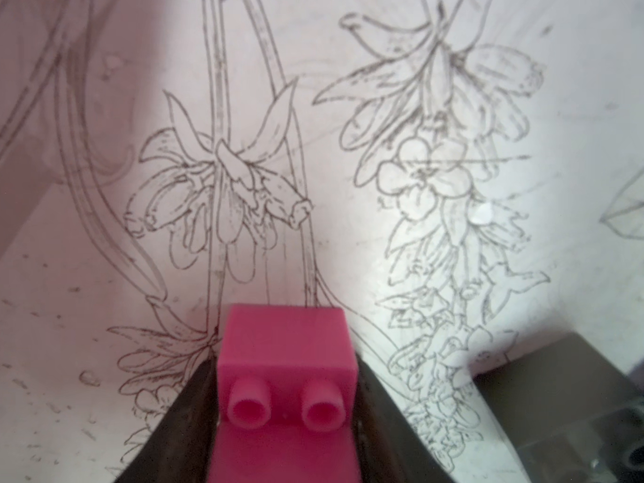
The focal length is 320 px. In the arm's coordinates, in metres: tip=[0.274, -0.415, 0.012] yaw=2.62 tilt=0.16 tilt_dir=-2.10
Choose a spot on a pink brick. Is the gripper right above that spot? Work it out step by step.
Pink brick: pixel (284, 342)
Going straight down, the gripper lands at: (287, 378)
Gap right in the picture ≈ -0.001 m
Gap up in the picture ≈ 0.022 m
Picture right, in the arm's axes = (cos(yaw), sin(yaw)) = (cos(2.62), sin(2.62)) = (-0.867, 0.498)
Picture up, in the arm's axes = (-sin(yaw), cos(yaw)) = (-0.498, -0.867)
Move = gap right * picture right + gap up * picture up = -0.001 * (-0.867, 0.498) + 0.022 * (-0.498, -0.867) = (-0.010, -0.020) m
Target = tip + move = (0.274, -0.415) + (-0.010, -0.020) = (0.264, -0.435) m
Distance to move = sqrt((-0.010)^2 + (-0.020)^2) = 0.022 m
Lined up (within 0.02 m)? 0.022 >= 0.02, so no
